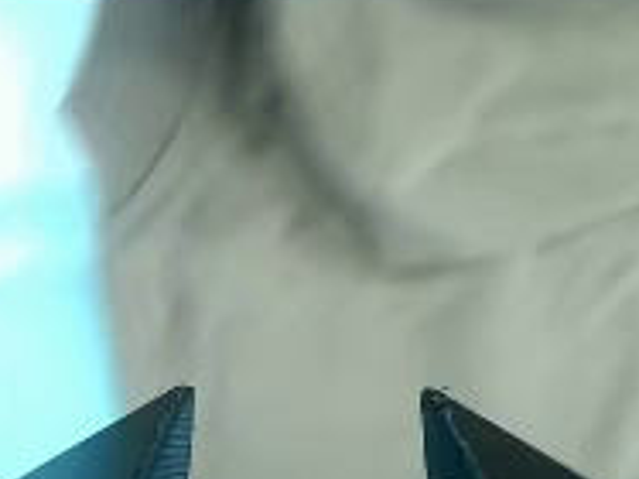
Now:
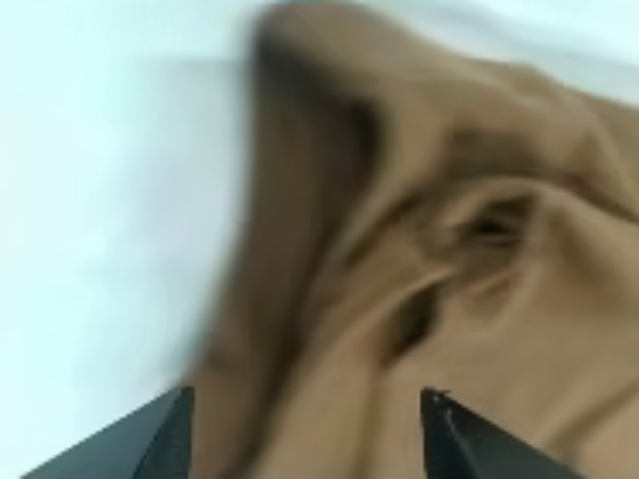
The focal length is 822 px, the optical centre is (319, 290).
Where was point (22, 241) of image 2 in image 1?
out of view
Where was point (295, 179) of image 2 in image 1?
out of view
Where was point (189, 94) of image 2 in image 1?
out of view
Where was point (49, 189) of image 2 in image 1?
out of view
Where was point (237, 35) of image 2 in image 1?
out of view
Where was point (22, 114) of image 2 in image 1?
out of view
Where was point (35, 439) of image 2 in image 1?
out of view
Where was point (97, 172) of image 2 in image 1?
out of view
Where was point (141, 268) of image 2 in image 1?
out of view
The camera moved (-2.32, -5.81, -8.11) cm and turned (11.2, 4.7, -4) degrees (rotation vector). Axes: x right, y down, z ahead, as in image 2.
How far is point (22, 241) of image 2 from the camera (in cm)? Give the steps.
Match in image 1: out of view, so can't triangulate
Depth: about 22.9 cm
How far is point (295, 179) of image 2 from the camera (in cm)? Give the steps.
Match in image 1: out of view, so can't triangulate
Depth: about 26.0 cm
